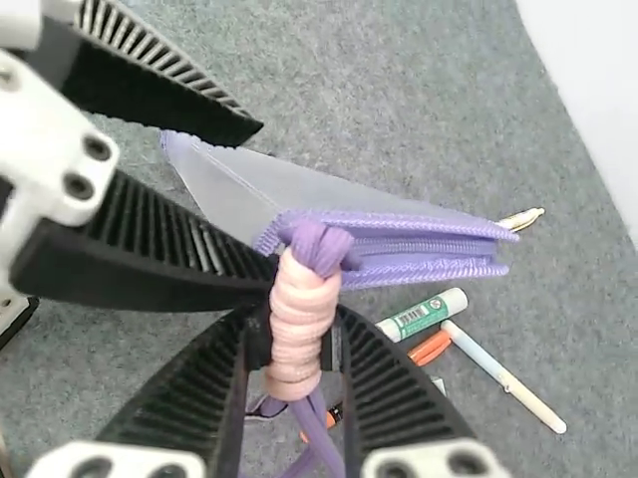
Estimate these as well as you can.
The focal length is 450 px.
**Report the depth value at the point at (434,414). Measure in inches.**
3.3 in

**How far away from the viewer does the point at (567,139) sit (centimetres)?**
46.6 cm

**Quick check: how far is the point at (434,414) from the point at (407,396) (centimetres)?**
0.6 cm

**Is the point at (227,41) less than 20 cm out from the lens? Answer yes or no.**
no

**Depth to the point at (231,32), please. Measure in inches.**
15.0 in

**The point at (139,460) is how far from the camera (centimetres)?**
7.1 cm

